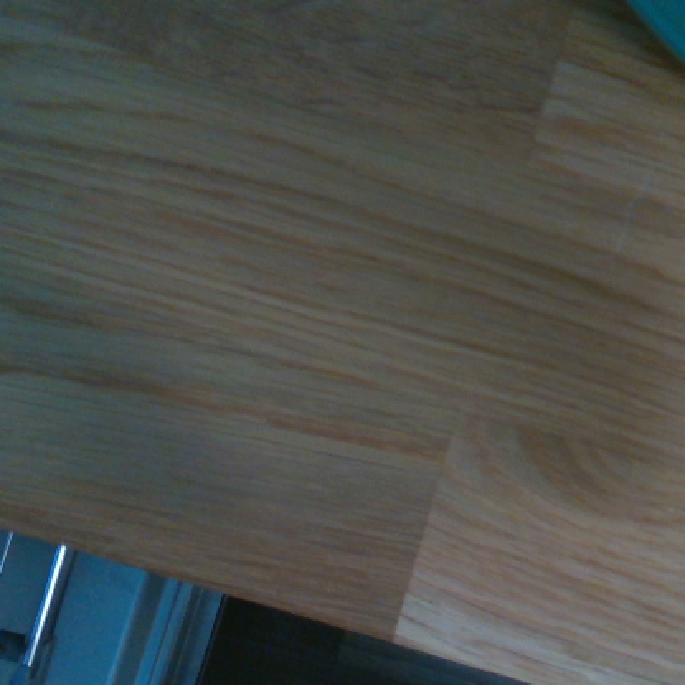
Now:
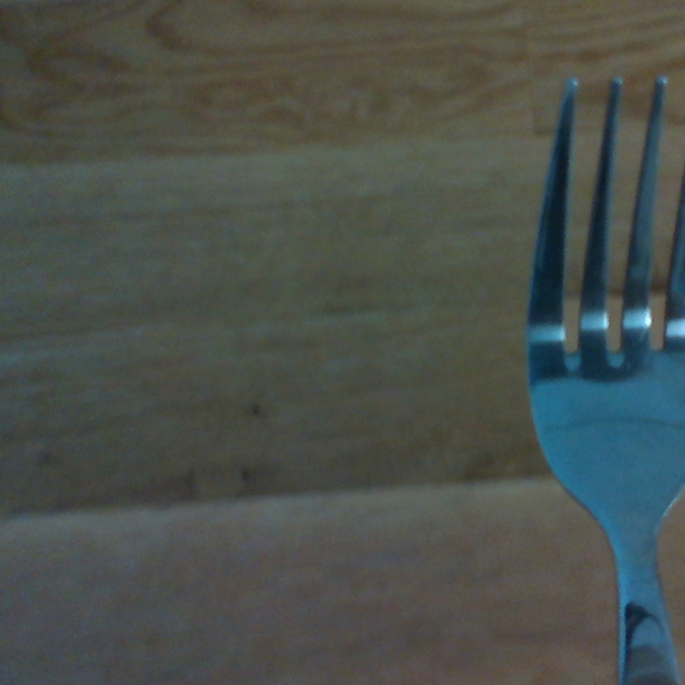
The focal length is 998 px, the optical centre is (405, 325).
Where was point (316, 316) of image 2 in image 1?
out of view
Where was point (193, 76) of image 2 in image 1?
out of view
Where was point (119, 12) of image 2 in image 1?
out of view
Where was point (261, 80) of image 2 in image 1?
out of view
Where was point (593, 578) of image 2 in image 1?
out of view
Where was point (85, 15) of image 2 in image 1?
out of view
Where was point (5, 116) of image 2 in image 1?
out of view
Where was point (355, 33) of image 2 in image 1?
out of view
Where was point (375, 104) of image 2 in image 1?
out of view
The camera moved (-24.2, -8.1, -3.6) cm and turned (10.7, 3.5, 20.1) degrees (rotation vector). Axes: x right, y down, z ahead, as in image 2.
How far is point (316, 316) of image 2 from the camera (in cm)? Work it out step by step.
In image 1: out of view, so can't triangulate
Depth by eye ≈ 26.2 cm
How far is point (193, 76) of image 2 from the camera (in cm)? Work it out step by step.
In image 1: out of view, so can't triangulate
Depth by eye ≈ 27.6 cm
